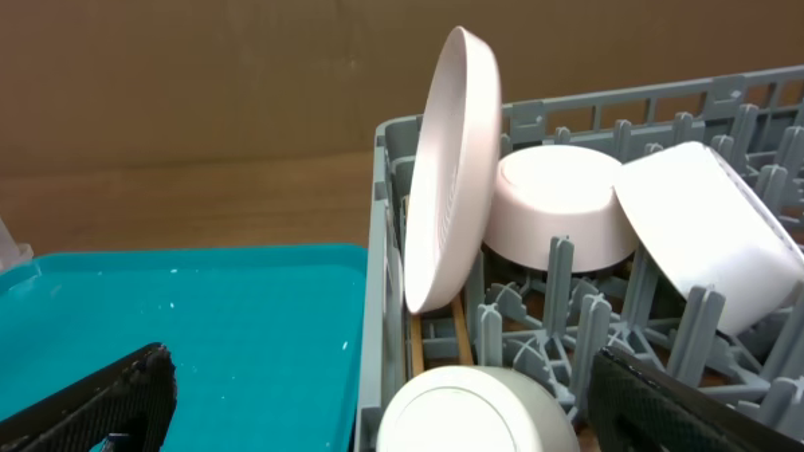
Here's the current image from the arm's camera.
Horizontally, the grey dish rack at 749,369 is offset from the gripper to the right.
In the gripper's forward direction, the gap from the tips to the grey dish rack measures 12 centimeters.
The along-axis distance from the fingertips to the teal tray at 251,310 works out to 23 centimeters.
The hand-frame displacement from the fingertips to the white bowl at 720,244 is 17 centimeters right, 3 centimeters down and 12 centimeters forward.
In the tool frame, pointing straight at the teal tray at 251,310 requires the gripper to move down.
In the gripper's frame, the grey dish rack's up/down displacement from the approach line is 12 centimeters down.
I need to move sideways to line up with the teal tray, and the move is 11 centimeters left.
